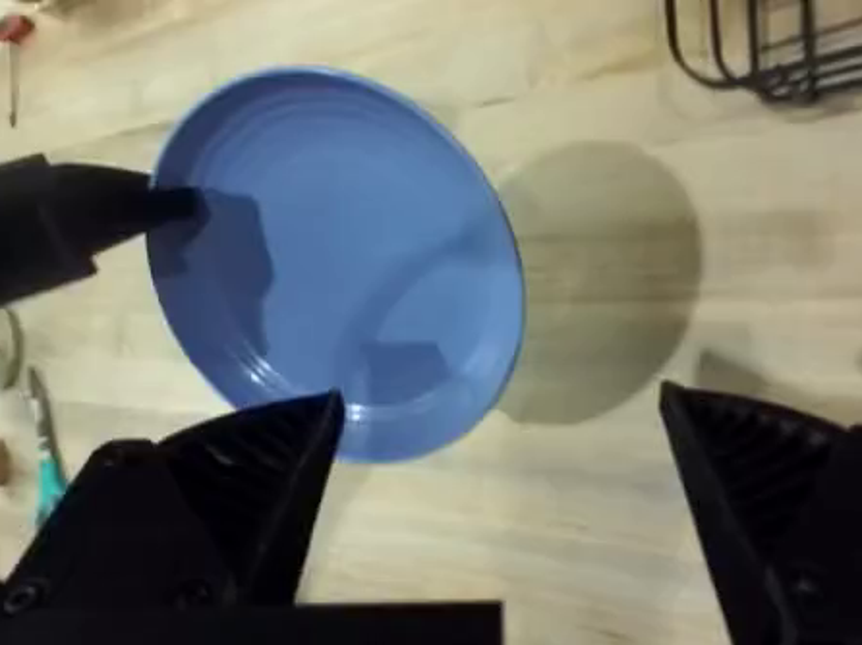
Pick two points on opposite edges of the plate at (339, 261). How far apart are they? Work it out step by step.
True size ≈ 17.4 cm
Opposite edges: (156, 170), (519, 351)
Size in the image = √((519 − 156)² + (351 − 170)²) = 406 px
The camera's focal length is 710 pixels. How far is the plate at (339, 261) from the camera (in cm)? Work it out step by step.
Depth = focal length × true size / size in the image = 710 × 17.4 / 406 = 30.4 cm
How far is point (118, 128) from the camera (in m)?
0.71
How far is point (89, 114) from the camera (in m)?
0.74
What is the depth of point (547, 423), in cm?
44.6
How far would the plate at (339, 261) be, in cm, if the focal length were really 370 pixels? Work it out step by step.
Depth = focal length × true size / size in the image = 370 × 17.4 / 406 = 15.9 cm
